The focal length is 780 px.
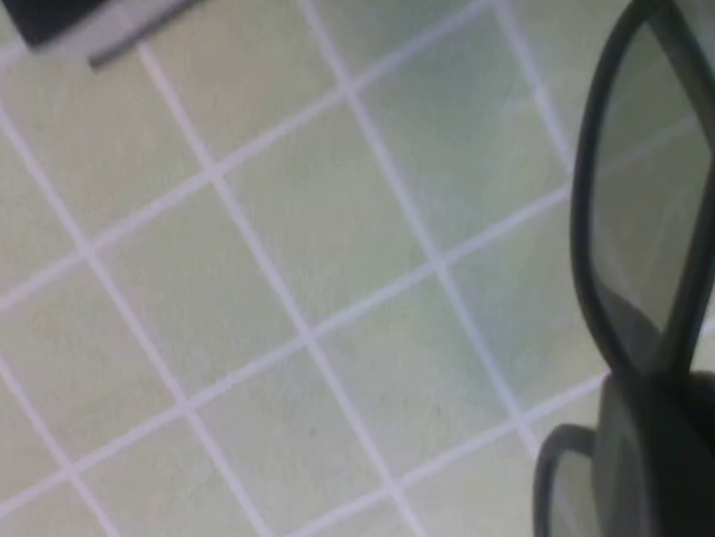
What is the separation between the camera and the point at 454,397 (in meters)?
0.22

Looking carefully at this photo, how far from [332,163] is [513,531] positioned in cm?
12.0

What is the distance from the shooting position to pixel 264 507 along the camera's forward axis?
9.24 inches

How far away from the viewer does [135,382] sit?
0.23 meters

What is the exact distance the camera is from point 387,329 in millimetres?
220

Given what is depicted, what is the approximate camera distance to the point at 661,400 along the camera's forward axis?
10.3 centimetres

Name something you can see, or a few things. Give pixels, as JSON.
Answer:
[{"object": "lens", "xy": [648, 186]}]

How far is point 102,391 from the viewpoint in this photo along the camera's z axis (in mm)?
232

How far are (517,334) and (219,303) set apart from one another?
84mm

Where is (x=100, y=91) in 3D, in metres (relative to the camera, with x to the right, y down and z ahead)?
(-0.068, -0.047, 0.212)

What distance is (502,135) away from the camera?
8.04 inches

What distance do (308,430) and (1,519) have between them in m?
0.10

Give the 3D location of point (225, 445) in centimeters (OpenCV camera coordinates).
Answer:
(-3.9, 5.2, 23.2)

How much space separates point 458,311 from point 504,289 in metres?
0.01

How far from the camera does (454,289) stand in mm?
216
